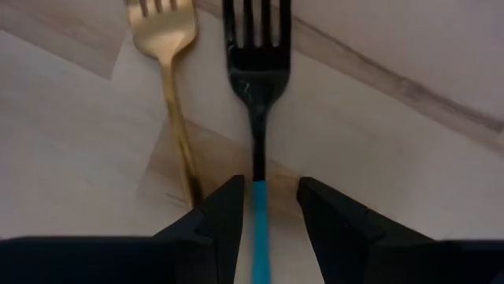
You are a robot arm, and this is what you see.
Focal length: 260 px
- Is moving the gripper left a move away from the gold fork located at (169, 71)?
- No
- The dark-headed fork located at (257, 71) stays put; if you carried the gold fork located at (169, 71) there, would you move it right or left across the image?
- Right
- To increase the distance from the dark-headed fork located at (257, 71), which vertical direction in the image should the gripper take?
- Down
